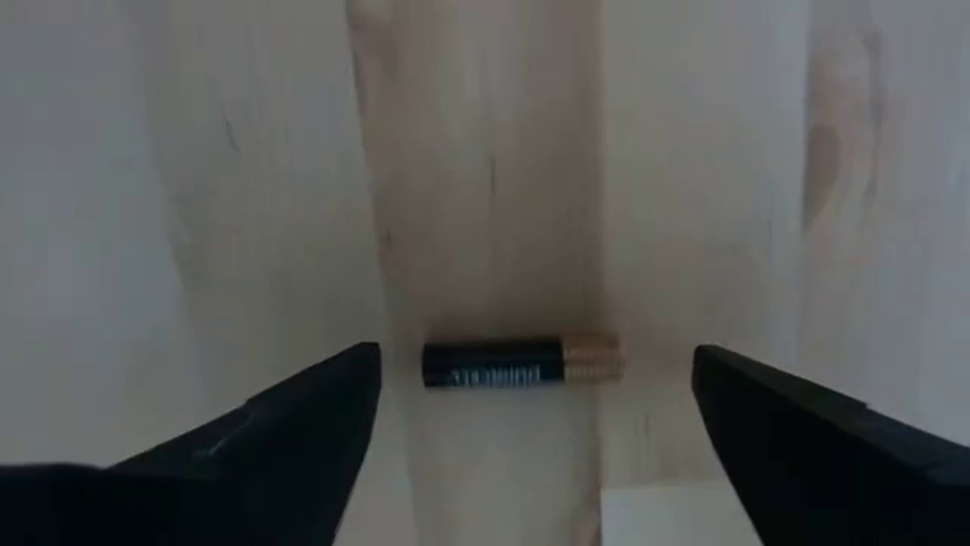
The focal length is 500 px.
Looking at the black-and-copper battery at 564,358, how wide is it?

0.4 in.

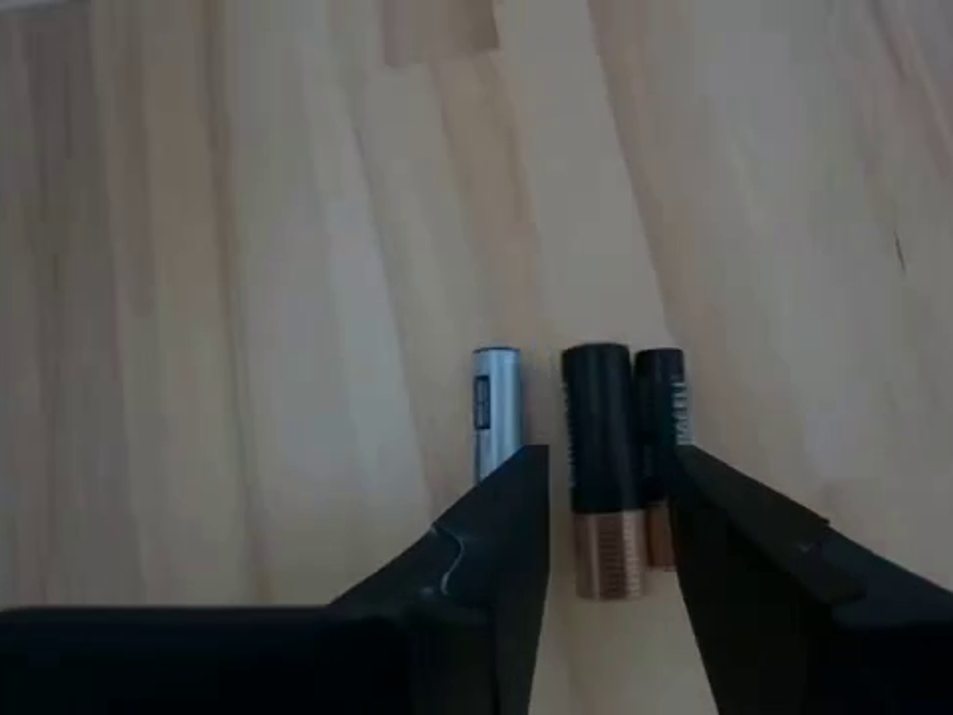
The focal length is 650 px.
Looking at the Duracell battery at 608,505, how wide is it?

0.5 in.

